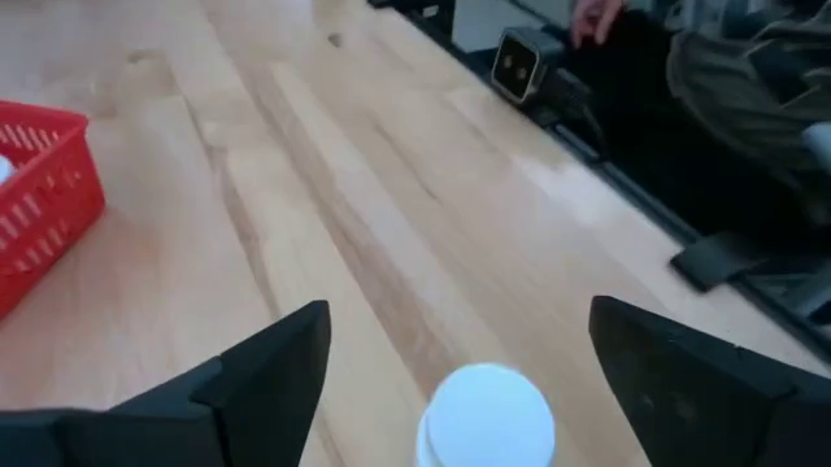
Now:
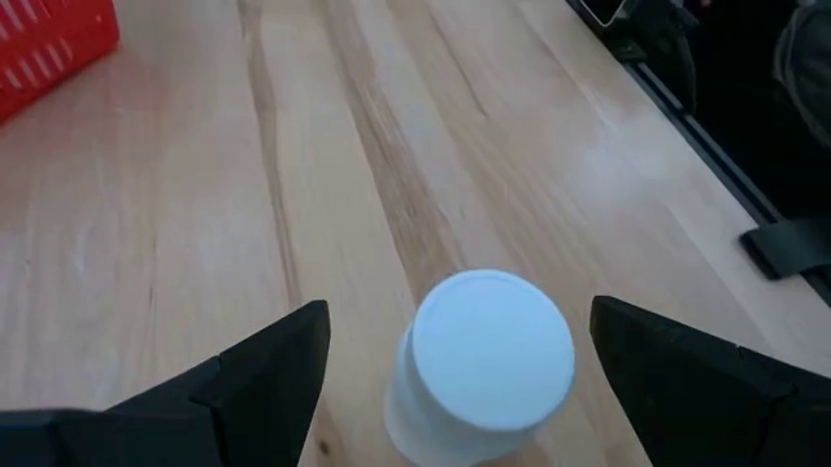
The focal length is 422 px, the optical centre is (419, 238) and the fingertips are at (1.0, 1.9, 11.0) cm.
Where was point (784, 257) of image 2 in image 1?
[708, 270]
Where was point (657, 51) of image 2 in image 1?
[567, 115]
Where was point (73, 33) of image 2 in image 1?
[69, 212]
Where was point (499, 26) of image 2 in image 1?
[433, 117]
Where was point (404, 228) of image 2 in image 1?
[393, 322]
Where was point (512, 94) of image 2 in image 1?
[456, 176]
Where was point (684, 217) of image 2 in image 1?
[622, 253]
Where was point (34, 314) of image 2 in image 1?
out of view
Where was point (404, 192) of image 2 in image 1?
[385, 289]
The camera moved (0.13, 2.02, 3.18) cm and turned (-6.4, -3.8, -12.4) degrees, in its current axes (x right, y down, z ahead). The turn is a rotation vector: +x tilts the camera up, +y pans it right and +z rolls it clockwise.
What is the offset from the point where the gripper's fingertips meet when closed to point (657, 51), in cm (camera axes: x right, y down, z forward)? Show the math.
In image 1: (567, 115)
Lens distortion: small
With the camera's turn undone = (567, 115) rotated by (6.4, 3.8, 12.4) degrees = (635, 99)
Shift in y = 99 − 51 = 48 px
Pixels from centre = 99 − 238 = -139 px
Depth = (focal length × move down − pixels from centre × move ahead) / shift = (422 × 2.02 − (-139) × 3.18) / 48 = (852.44 − (-442.02)) / 48 = 1294.46 / 48 = 27.0 cm
Right of the camera ≈ 15.5 cm
Down from the camera ≈ -12.1 cm
Offset = (right, down, depth) − fingertips = (15.5, -12.1, 27.0) − (1.0, 1.9, 11.0) = (14.5, -14.0, 16.0) cm
Is that point where the fingertips would close? no
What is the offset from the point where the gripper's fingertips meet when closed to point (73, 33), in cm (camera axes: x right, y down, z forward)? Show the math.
In image 1: (69, 212)
Lens distortion: small
With the camera's turn undone = (69, 212) rotated by (6.4, 3.8, 12.4) degrees = (125, 97)
Shift in y = 97 − 33 = 64 px
Pixels from centre = 97 − 238 = -141 px
Depth = (focal length × move down − pixels from centre × move ahead) / shift = (422 × 2.02 − (-141) × 3.18) / 64 = (852.44 − (-448.38)) / 64 = 1300.82 / 64 = 20.3 cm
Right of the camera ≈ -16.9 cm
Down from the camera ≈ -10.0 cm
Offset = (right, down, depth) − fingertips = (-16.9, -10.0, 20.3) − (1.0, 1.9, 11.0) = (-17.9, -11.9, 9.3) cm
Is that point where the fingertips would close? no
